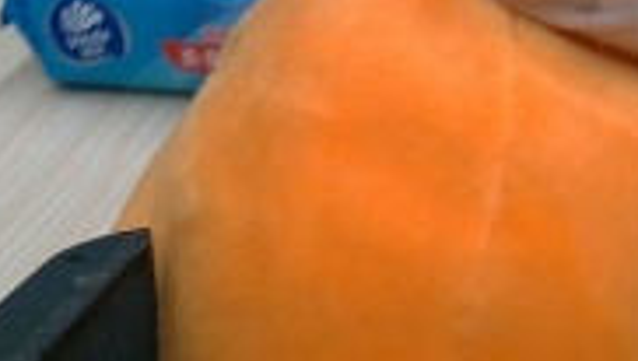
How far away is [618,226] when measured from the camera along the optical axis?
70 mm

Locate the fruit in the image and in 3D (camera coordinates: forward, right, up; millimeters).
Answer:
[474, 327], at (67, 14, -13)

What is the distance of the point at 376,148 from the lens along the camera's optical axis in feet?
0.24

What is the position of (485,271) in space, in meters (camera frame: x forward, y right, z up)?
(0.068, 0.015, -0.008)

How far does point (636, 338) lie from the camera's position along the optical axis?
2.70 inches

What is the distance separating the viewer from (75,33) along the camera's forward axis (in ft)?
1.00

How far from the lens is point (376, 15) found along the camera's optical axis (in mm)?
81

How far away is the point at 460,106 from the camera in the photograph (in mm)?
73

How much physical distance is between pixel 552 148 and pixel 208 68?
0.24 m

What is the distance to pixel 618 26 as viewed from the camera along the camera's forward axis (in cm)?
8.3

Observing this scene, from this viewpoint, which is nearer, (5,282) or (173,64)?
(5,282)

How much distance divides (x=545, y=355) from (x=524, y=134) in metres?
0.02

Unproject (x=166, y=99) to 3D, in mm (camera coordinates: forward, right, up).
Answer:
(318, -61, 32)

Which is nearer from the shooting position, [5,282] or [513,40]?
[513,40]

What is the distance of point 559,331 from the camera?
67 millimetres

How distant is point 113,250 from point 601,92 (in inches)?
2.20

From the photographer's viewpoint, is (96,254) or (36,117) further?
(36,117)

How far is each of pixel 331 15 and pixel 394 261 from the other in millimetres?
28
